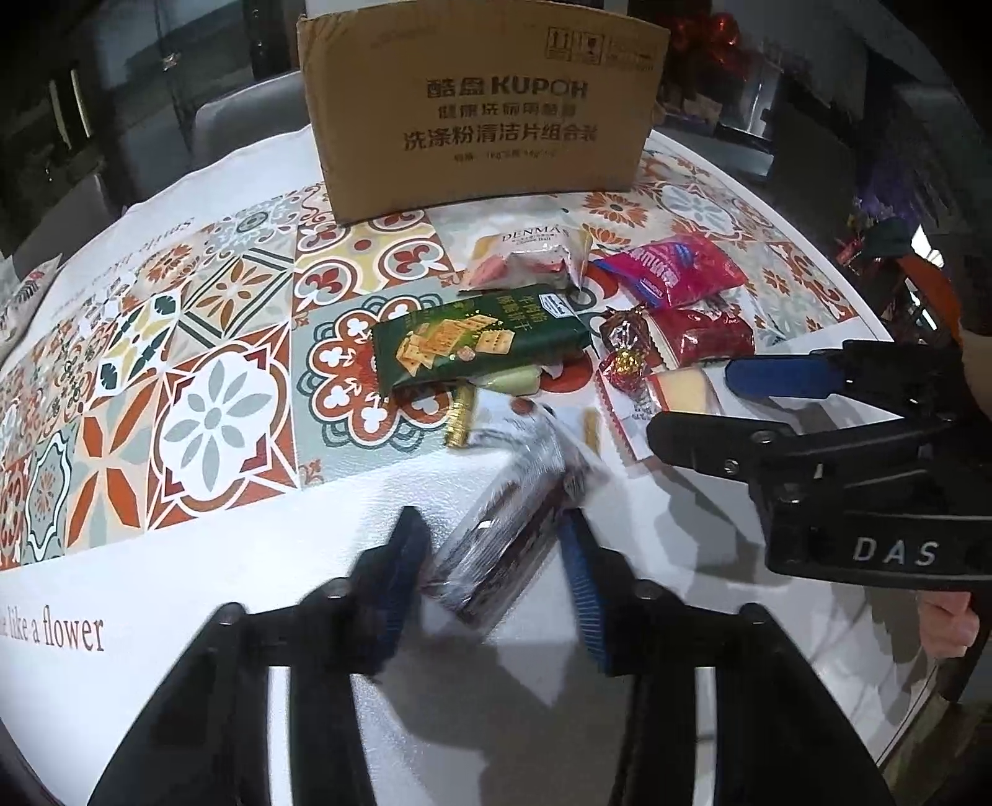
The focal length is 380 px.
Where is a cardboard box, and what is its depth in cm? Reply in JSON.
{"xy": [435, 101], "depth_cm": 16.0}
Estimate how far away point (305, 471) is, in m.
0.135
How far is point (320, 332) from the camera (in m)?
0.170
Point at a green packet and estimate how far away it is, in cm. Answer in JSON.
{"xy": [483, 334], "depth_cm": 14.2}
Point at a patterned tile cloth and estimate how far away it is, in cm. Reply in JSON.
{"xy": [211, 382], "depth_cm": 15.5}
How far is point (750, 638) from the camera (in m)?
0.056
